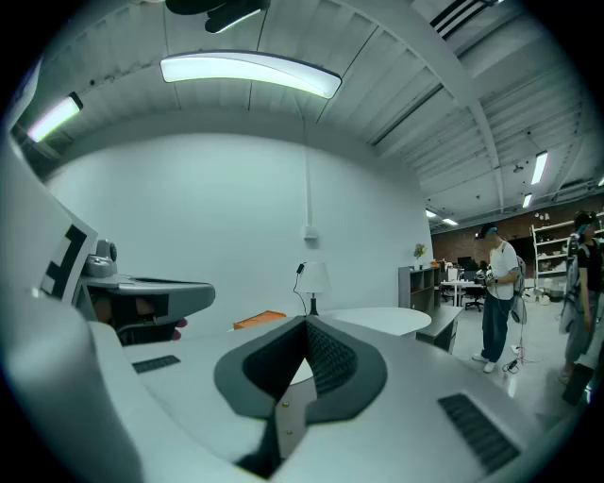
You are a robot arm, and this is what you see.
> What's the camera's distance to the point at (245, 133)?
100.0 cm
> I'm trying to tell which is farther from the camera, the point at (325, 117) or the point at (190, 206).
the point at (325, 117)
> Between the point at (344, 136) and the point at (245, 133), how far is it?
108.3 cm
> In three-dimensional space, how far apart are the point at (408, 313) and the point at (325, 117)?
193.4 cm
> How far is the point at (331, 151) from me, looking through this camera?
126.7 cm
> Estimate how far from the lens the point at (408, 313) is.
76.5 cm
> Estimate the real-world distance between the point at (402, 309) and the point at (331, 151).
152.3 cm
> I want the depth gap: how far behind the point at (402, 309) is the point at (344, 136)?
52.7 cm
